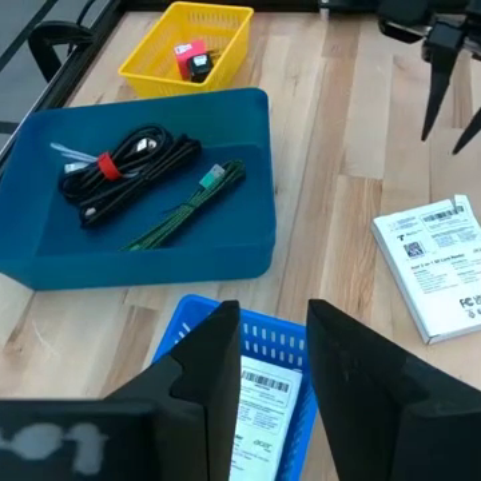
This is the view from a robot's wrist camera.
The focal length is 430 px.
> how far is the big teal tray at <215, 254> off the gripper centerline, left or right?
left 2.9 cm
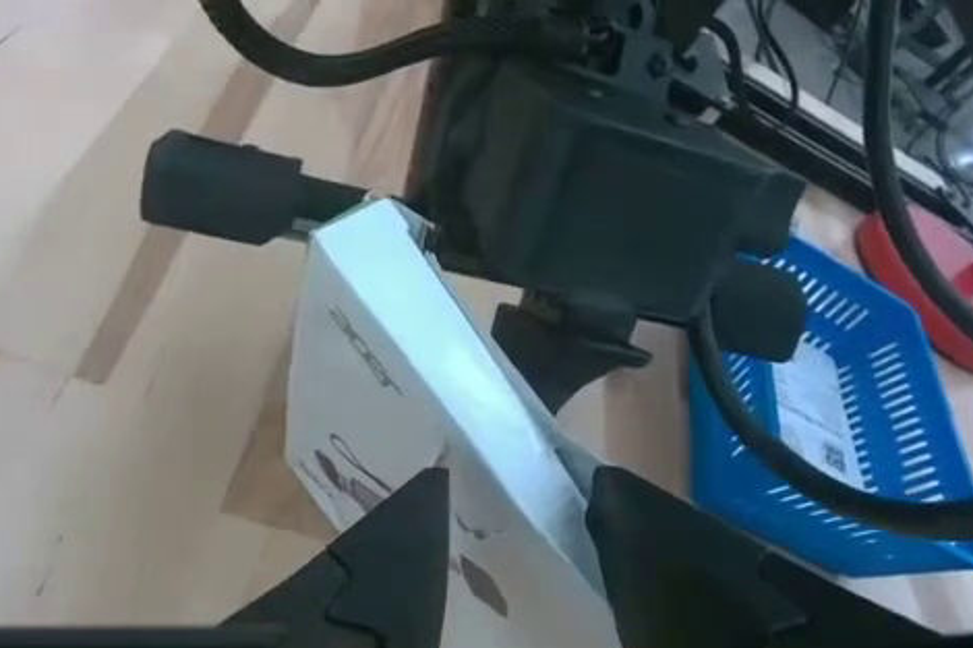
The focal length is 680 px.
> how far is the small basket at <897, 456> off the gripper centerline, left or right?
right 18.1 cm
